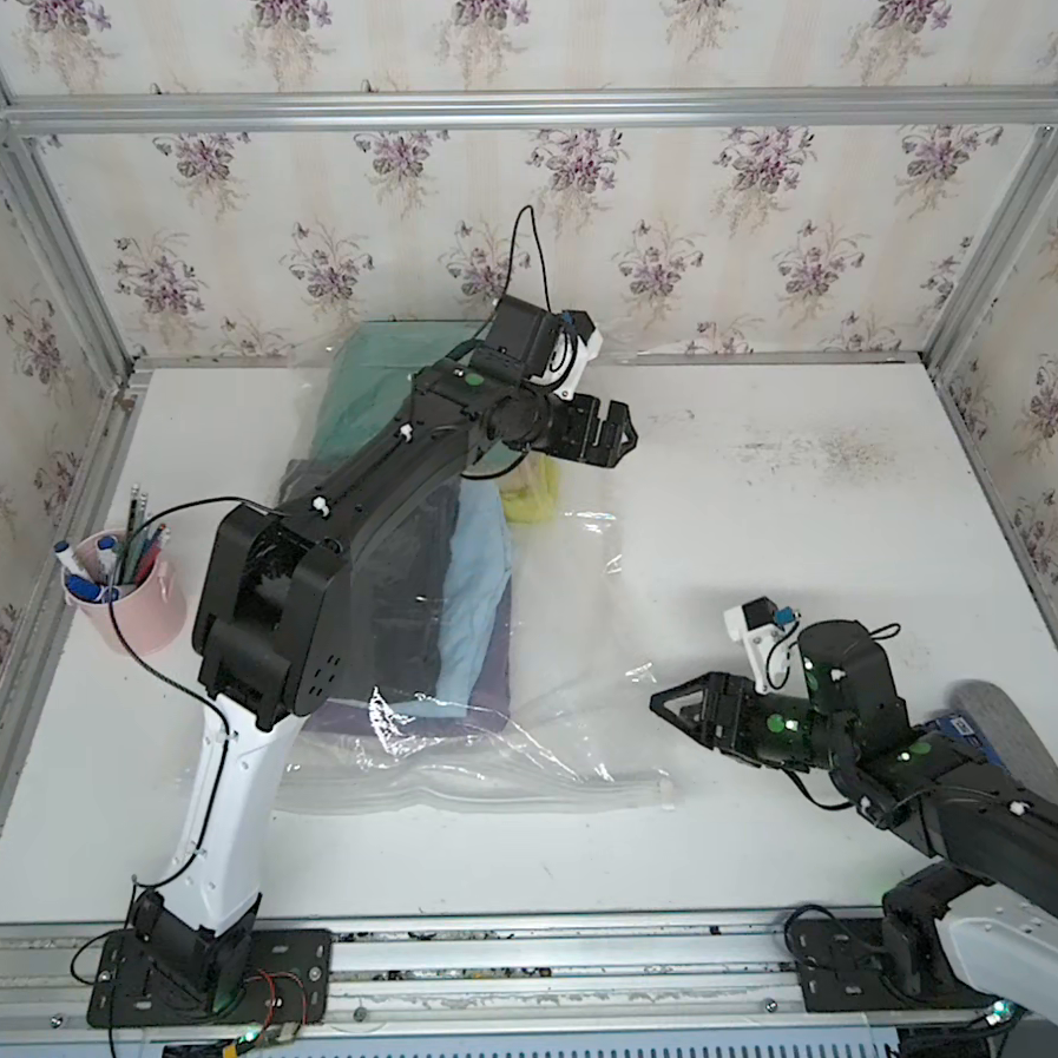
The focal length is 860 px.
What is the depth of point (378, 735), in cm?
82.2
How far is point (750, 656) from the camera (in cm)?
78.9
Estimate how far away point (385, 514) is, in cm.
60.9
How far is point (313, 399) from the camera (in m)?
1.140
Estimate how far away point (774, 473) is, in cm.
110.7
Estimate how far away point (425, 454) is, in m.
0.634
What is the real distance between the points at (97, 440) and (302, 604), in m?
0.793
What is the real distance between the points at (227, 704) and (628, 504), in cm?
57.1
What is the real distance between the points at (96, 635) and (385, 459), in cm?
49.6
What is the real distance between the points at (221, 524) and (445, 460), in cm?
17.5
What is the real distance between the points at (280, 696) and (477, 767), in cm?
29.0
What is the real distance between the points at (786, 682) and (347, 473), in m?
0.444
